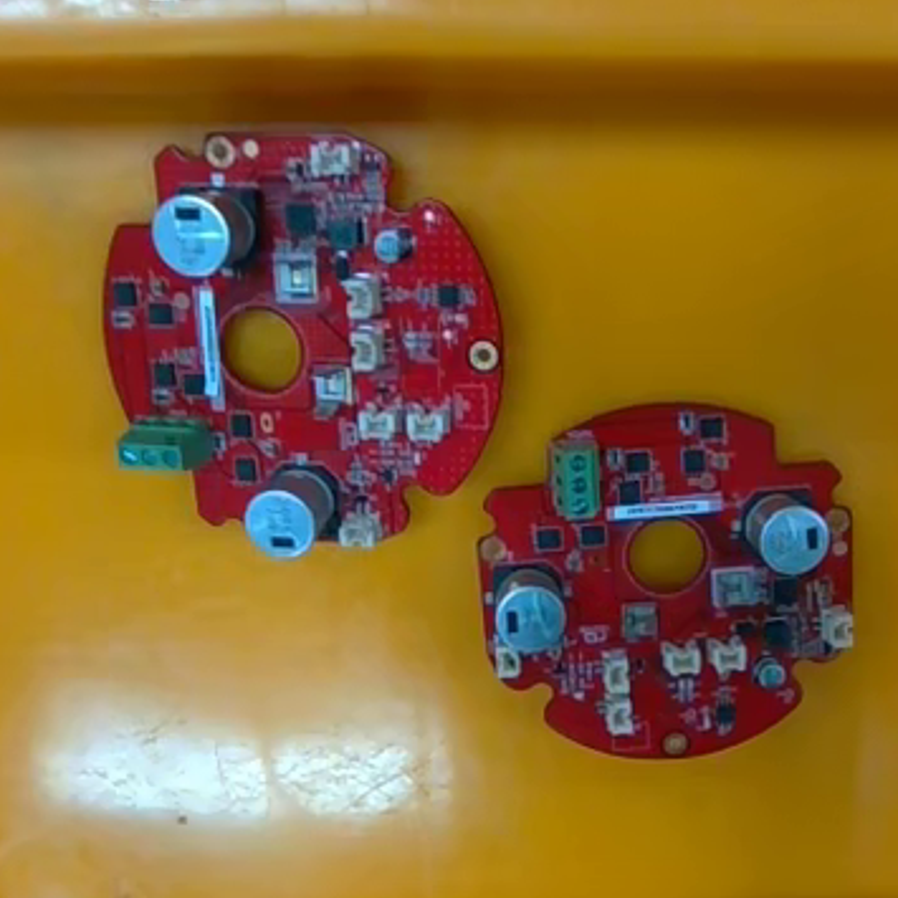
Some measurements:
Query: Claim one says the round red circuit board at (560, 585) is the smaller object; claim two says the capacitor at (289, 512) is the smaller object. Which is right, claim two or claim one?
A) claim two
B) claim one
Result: A) claim two
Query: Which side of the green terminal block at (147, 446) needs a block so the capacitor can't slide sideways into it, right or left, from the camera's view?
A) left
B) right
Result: B) right
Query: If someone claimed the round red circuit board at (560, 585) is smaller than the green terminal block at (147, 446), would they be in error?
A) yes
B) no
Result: A) yes
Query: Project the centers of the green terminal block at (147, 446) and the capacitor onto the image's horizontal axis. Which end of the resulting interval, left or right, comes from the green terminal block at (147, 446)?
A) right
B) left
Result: B) left
